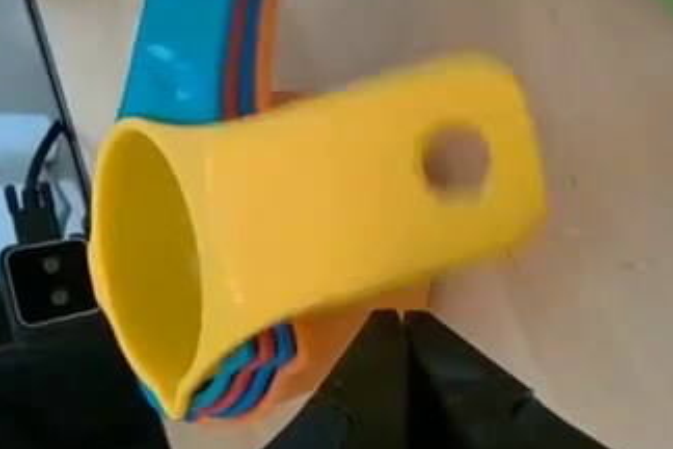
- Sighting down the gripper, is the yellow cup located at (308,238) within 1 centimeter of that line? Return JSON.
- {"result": false}
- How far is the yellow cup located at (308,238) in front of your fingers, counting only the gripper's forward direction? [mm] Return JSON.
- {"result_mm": 11}
